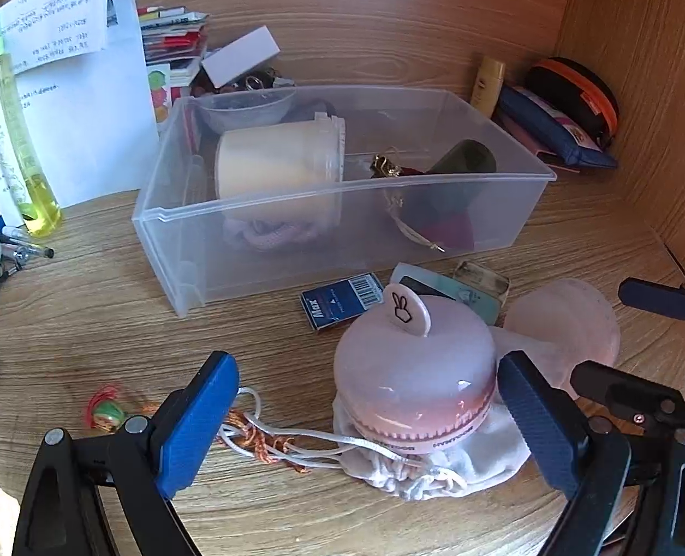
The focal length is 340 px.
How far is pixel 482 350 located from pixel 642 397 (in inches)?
3.01

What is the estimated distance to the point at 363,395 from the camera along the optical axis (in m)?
0.104

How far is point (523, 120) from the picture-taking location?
0.353 metres

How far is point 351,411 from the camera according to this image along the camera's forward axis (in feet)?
0.363

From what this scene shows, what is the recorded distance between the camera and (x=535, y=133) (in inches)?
13.39

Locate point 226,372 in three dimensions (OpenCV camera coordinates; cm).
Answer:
(-3.8, 3.1, 10.2)

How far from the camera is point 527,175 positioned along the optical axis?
183mm

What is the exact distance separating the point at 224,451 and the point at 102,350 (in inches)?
3.95

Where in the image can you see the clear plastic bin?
(270, 237)

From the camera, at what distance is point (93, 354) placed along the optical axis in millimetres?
161

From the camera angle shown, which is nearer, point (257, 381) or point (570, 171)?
point (257, 381)

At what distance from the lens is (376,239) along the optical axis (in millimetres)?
192

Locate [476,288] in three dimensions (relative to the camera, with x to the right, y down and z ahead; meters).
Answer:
(0.086, 0.007, 0.204)

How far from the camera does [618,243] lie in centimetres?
26.6

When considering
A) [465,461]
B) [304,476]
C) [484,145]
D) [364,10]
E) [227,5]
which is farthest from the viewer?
[364,10]

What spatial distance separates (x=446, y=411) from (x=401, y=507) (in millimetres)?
71

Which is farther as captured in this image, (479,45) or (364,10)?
(479,45)

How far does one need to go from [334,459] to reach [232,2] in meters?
0.417
